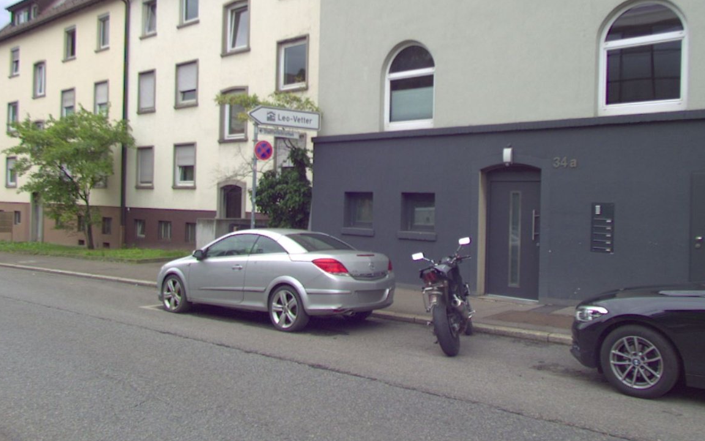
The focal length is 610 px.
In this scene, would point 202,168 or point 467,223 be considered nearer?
point 467,223

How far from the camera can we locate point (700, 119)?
8750mm

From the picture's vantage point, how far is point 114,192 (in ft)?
83.5

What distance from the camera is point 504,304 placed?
1068 centimetres

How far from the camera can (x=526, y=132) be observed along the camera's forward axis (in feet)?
34.2

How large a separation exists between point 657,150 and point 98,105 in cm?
2370

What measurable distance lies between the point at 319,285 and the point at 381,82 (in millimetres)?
5823

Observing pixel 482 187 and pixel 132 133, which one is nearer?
pixel 482 187

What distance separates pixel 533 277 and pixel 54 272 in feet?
44.9

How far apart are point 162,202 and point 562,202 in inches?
662

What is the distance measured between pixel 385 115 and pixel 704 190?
19.9ft

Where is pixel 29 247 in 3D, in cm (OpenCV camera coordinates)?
(-1423, 116, 2670)

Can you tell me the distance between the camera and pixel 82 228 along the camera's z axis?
27.7 m

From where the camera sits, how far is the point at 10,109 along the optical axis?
3287 centimetres

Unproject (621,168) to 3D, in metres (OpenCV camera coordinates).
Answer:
(4.13, -0.78, 9.45)

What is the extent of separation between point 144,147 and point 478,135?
16.7 m

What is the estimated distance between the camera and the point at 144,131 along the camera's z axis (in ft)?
78.4

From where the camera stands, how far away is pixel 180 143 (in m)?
22.3

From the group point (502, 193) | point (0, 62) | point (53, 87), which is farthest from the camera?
point (0, 62)

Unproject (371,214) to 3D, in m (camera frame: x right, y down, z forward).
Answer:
(0.40, -0.13, 13.35)

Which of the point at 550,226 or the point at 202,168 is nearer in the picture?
the point at 550,226

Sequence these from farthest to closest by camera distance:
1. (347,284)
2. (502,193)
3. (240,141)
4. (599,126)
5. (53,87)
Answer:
(53,87), (240,141), (502,193), (599,126), (347,284)

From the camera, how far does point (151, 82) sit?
23.7 m
